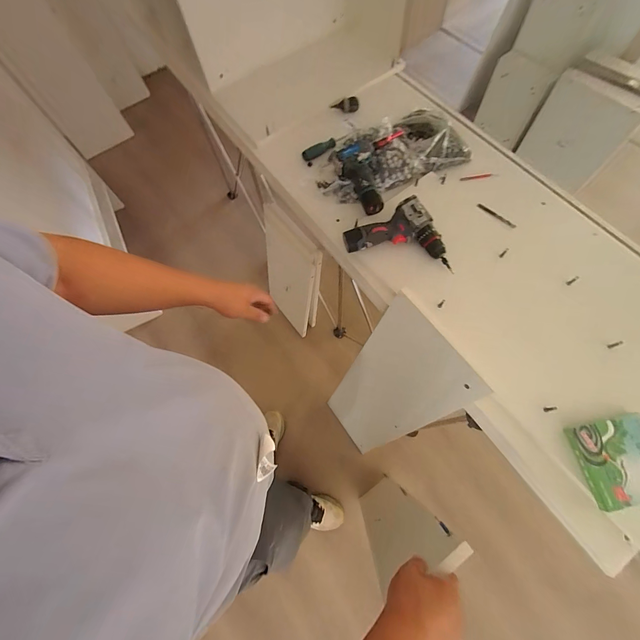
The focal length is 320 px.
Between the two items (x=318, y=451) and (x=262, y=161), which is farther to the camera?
(x=318, y=451)

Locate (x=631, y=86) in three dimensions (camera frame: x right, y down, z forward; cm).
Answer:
(164.9, -123.3, 166.8)

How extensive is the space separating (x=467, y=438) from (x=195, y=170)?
8.414ft

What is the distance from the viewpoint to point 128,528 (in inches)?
8.50

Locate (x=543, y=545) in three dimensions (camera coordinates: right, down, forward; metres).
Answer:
(1.001, 1.010, 1.411)

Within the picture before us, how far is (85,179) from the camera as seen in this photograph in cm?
205.1

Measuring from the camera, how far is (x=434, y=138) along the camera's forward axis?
2.995ft

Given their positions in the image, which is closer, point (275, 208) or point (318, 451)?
point (275, 208)

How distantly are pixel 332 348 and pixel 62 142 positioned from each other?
2164 millimetres

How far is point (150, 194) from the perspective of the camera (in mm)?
2375

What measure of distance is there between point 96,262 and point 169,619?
0.42 metres

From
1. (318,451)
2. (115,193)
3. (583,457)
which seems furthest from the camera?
(115,193)

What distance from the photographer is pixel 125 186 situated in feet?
7.67

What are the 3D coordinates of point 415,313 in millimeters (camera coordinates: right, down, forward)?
(211, -14, 696)

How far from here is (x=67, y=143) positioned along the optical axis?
2.04 m

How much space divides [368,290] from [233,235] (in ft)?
5.55

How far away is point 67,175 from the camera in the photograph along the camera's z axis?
75.63 inches

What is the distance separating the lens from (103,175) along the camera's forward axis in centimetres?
229.4

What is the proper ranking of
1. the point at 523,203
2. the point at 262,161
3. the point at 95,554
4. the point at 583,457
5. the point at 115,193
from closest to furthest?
the point at 95,554
the point at 583,457
the point at 523,203
the point at 262,161
the point at 115,193

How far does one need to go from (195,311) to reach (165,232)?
95.6 cm

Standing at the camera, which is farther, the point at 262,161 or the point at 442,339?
the point at 262,161

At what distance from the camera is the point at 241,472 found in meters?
0.36

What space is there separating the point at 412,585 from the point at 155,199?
268.8 centimetres
